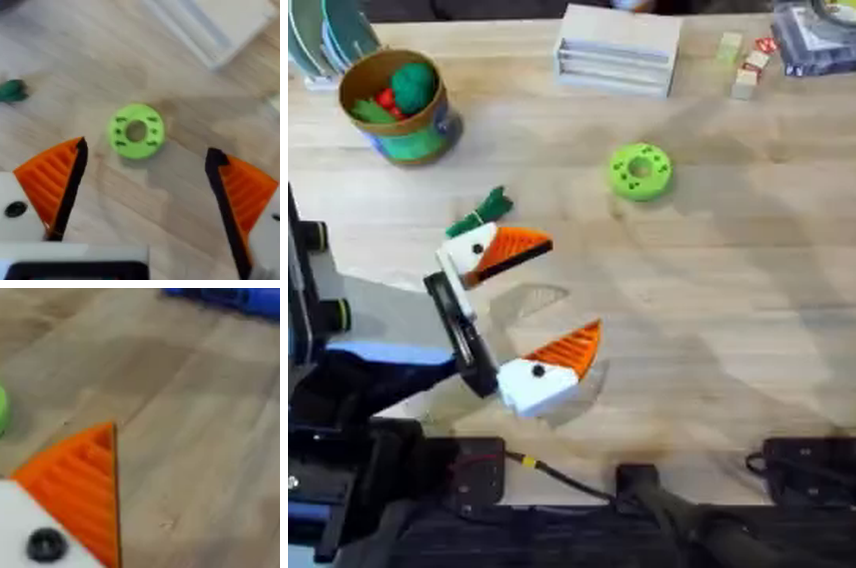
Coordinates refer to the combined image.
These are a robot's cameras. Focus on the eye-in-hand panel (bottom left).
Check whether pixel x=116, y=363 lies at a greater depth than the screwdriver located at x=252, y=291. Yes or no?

no

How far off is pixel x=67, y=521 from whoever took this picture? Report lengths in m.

That's 0.134 m.

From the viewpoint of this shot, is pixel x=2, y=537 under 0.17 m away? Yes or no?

yes

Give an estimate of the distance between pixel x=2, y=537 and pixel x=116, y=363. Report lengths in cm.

Roughly 40.2 cm.

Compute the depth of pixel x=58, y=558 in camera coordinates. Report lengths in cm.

The camera is 12.1 cm from pixel x=58, y=558.

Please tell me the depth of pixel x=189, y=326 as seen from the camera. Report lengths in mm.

Estimated at 601 mm.

